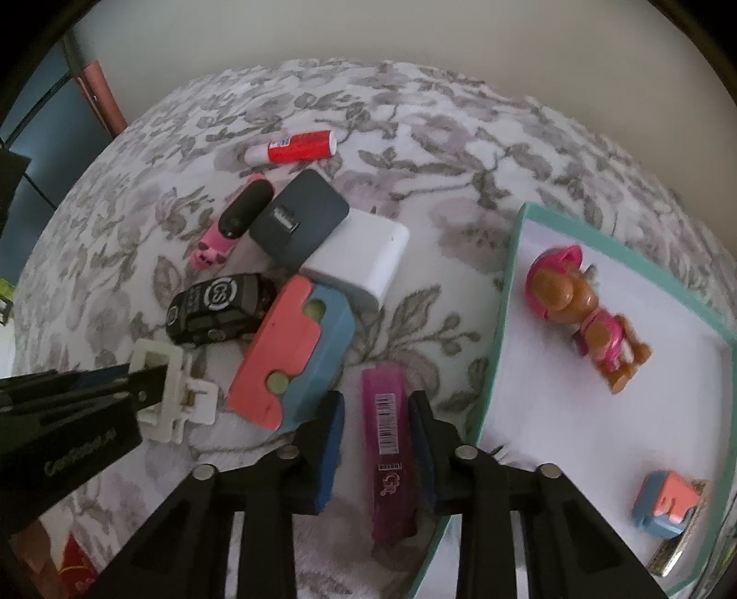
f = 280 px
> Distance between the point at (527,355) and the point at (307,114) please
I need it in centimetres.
28.4 cm
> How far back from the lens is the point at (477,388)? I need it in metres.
0.127 m
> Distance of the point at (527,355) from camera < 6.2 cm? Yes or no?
no
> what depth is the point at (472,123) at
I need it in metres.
0.204 m
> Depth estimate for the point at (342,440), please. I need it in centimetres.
12.2 cm
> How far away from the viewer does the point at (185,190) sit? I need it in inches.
7.5 in
